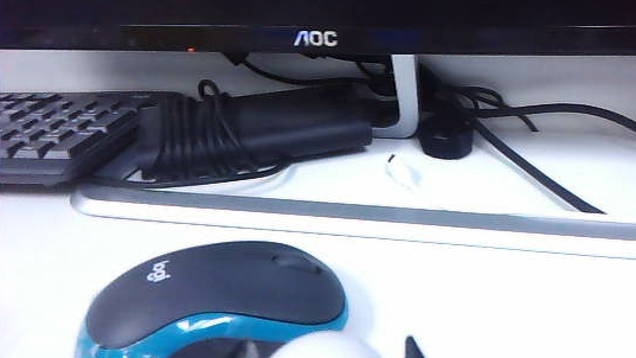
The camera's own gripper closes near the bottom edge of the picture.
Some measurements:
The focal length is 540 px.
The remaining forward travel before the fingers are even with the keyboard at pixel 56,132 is 22.5 cm.
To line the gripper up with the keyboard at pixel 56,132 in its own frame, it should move 20.1 cm left and 9.4 cm down.
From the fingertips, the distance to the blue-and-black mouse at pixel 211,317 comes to 9.9 cm.
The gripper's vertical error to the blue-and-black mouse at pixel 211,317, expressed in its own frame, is 6.3 cm down.
